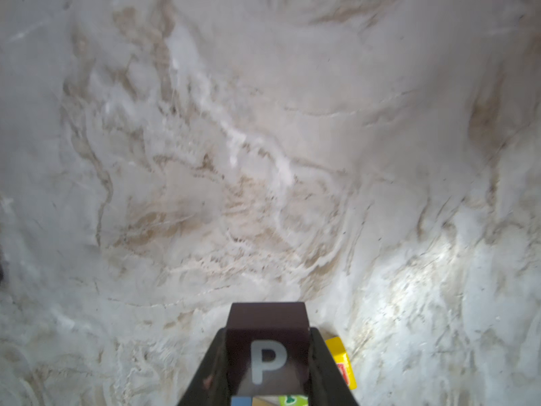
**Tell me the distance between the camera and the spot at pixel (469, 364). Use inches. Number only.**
7.1

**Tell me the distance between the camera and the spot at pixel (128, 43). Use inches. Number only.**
7.0

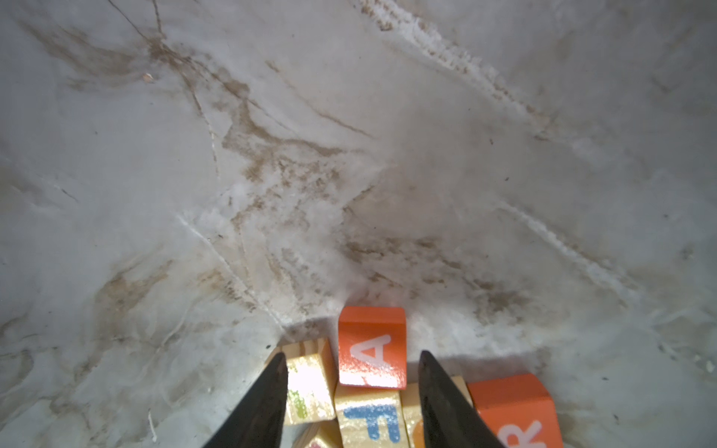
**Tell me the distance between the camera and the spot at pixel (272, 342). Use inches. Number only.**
5.2

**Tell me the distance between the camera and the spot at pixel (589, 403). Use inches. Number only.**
4.4

